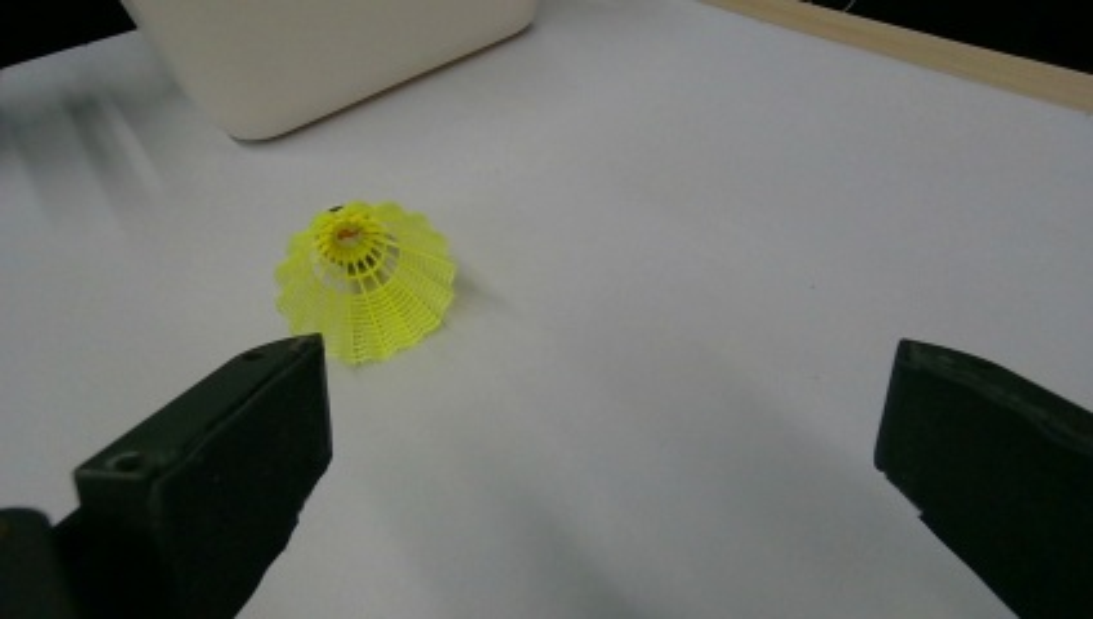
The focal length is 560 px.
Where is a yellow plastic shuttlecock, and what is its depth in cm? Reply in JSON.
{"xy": [367, 272], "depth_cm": 24.8}
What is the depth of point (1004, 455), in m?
0.069
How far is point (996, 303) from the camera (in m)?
0.209
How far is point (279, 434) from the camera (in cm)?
7.5
